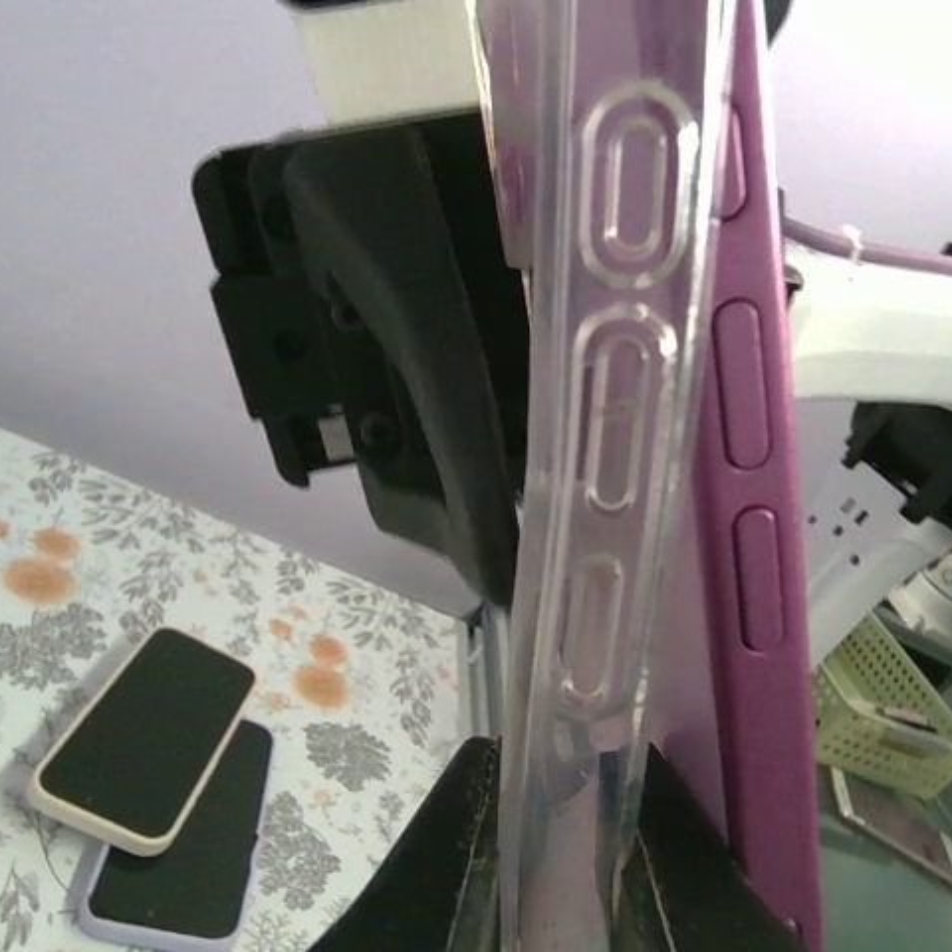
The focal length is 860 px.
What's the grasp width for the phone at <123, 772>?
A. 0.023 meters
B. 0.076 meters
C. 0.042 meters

B

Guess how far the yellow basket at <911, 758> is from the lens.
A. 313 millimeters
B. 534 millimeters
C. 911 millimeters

C

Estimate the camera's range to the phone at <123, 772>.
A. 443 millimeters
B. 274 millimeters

A

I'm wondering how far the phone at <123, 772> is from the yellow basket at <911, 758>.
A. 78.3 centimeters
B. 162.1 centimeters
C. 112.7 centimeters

A

